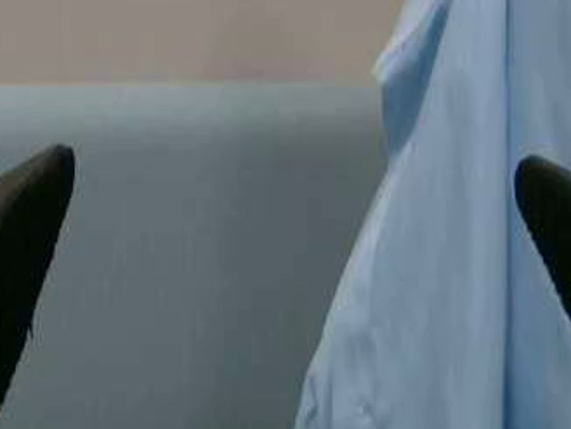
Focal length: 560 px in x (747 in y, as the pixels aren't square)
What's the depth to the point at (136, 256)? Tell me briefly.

53.4 cm, roughly.

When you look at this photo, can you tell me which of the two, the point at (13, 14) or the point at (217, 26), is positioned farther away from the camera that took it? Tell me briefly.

Probably the point at (217, 26).

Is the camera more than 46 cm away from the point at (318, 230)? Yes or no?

Yes

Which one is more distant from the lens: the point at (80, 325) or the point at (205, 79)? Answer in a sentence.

The farther one is the point at (205, 79).

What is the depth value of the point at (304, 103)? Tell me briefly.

About 62.5 cm.

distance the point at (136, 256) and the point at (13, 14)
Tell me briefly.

About 21.7 cm.

